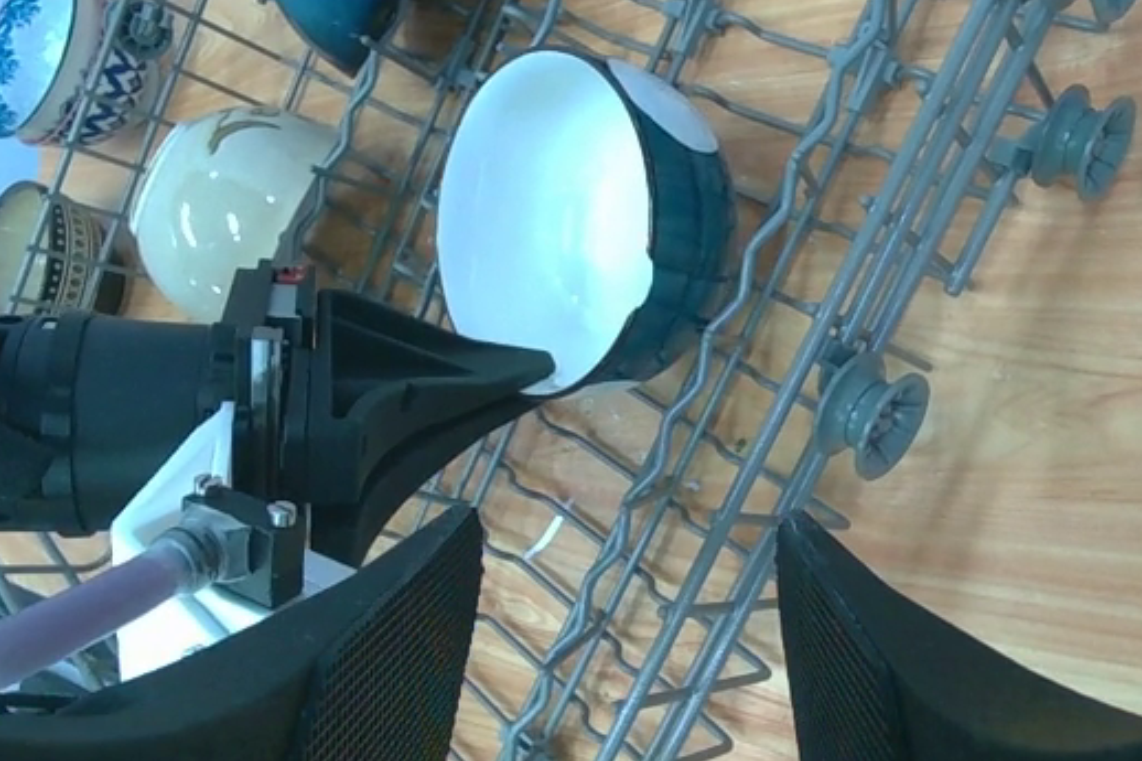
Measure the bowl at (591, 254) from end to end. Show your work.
Physical size ≈ 10.3 cm
Edges: (562, 52), (606, 384)
Size in the image = √((606 − 562)² + (384 − 52)²) = 335 px
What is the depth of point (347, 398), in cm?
24.9
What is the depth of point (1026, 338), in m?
0.299
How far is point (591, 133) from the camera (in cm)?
32.5
